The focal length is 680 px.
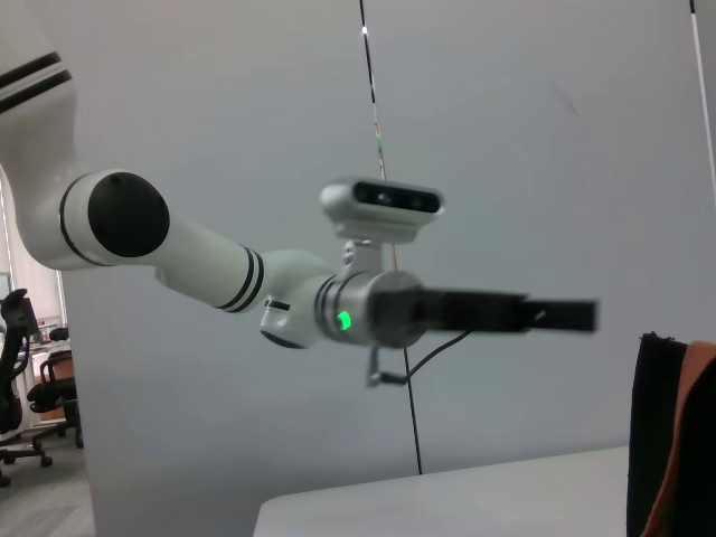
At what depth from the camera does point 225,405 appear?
0.843 meters

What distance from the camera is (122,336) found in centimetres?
83.4

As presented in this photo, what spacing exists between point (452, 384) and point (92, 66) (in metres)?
0.585

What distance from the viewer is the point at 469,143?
0.849 m

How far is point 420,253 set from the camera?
0.849 meters

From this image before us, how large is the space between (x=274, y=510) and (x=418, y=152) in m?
0.459

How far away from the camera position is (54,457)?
376.5cm

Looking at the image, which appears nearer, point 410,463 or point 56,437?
point 410,463

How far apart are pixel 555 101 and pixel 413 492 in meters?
0.507

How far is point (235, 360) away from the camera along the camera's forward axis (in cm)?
84.3

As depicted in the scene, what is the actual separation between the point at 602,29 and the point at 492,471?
562 millimetres

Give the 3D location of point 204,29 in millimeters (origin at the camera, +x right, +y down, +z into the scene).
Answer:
(-196, -292, 829)

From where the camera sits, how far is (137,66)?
823mm

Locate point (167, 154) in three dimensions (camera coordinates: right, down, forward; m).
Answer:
(-0.241, -0.140, 0.827)

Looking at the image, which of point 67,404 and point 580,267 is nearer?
point 580,267

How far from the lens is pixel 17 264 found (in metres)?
4.278

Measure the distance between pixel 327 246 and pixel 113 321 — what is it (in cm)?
27.6

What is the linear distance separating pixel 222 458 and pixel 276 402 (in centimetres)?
9.5

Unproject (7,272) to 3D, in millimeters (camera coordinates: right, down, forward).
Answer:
(-2212, 14, 4225)

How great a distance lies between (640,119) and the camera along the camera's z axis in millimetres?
860
